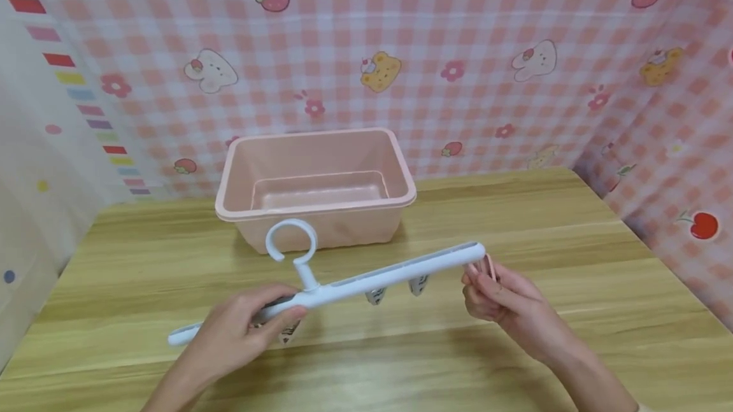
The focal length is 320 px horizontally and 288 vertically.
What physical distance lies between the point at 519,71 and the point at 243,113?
1.537 feet

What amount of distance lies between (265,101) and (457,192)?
413 millimetres

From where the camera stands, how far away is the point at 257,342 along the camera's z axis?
0.30m

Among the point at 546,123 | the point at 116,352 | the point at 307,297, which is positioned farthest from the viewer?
the point at 546,123

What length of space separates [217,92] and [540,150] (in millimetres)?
625

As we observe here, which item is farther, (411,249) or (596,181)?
(596,181)

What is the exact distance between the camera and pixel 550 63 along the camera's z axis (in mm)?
534

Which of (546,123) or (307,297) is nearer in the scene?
(307,297)

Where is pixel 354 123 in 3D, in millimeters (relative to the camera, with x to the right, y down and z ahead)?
(-22, -168, 588)

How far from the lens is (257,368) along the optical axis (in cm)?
41.1

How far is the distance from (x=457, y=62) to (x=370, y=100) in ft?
0.50

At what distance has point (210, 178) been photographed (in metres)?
0.61

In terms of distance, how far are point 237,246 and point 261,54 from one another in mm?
347

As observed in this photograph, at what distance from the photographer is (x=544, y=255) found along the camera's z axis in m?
0.56

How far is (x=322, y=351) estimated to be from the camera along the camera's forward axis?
0.43 metres

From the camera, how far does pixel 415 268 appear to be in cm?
34.0

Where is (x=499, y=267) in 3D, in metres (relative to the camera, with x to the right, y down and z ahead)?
(0.144, 0.075, 0.350)

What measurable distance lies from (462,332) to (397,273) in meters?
0.20

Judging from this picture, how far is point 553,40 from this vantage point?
0.50 metres

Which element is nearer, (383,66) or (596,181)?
(383,66)

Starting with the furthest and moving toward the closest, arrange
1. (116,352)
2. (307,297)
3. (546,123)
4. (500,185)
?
1. (500,185)
2. (546,123)
3. (116,352)
4. (307,297)

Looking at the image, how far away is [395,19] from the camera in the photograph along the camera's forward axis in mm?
461

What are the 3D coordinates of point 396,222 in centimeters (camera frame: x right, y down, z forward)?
(4.9, 3.0, 52.5)
